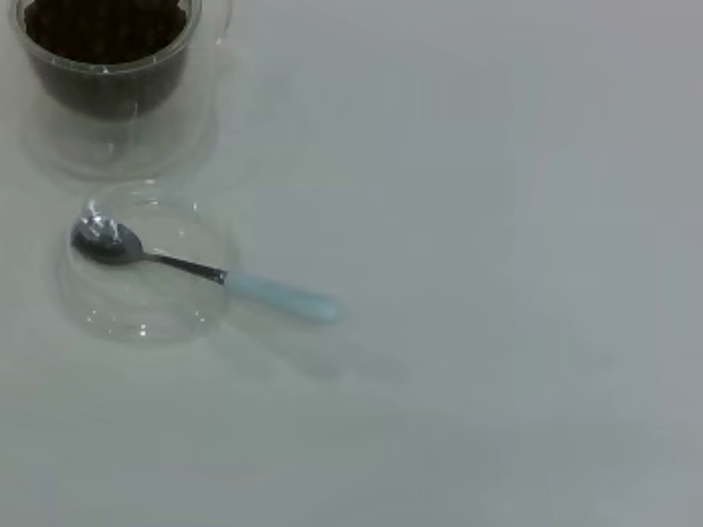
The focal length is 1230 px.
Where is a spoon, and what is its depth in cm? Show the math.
Location: (99, 237)
Edges: (73, 228), (331, 322)
Span in pixels = √((331 − 73)² + (322 − 228)²) = 275 px
Real span ≈ 13.0 cm
Distance from the camera = focal length × real span ÷ span in pixels = 1230 × 13.0 ÷ 275 = 58.1 cm
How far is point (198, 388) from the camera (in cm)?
54.5
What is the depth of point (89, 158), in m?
0.610
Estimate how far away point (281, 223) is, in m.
0.594
